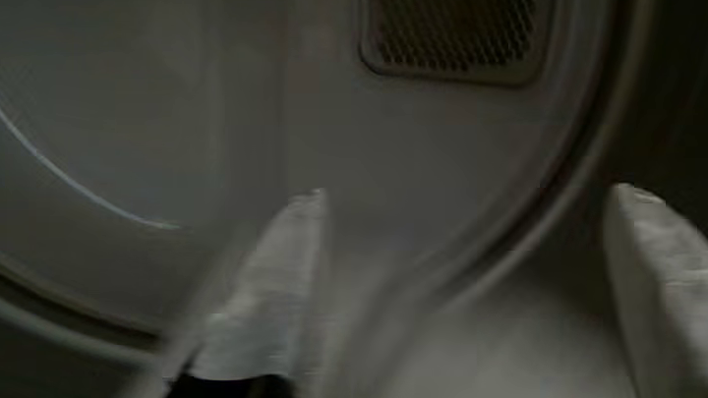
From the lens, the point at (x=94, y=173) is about 56 centimeters away.
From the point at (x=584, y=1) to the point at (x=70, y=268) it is 49 centimeters.
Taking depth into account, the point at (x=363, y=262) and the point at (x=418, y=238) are 5 centimeters apart.
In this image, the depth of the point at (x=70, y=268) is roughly 56 centimeters.
